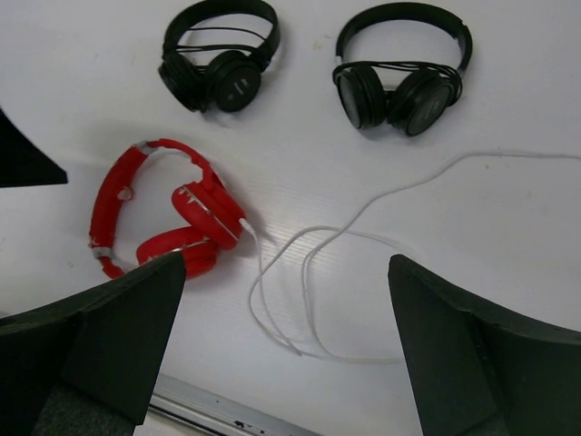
Of the two objects the headband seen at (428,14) and the black headset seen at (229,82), the closer one to the fingertips is the black headset.
The red earcup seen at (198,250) is out of line with the gripper, and to fix that it must be moved in the image to the right.
The headband is the target; the vertical direction the red earcup needs to travel in the image is up.
